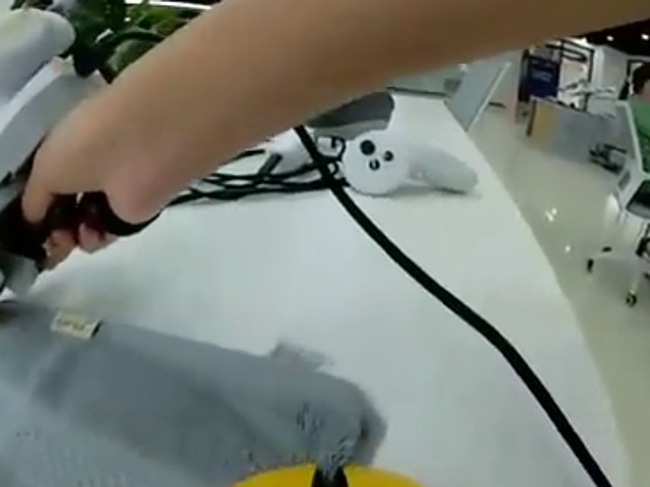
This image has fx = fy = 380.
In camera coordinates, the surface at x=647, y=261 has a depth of 184 centimeters.
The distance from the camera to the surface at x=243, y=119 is 11 centimeters.
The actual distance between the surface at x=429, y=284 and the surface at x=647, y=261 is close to 264 centimeters.
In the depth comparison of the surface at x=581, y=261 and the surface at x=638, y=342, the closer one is the surface at x=638, y=342.
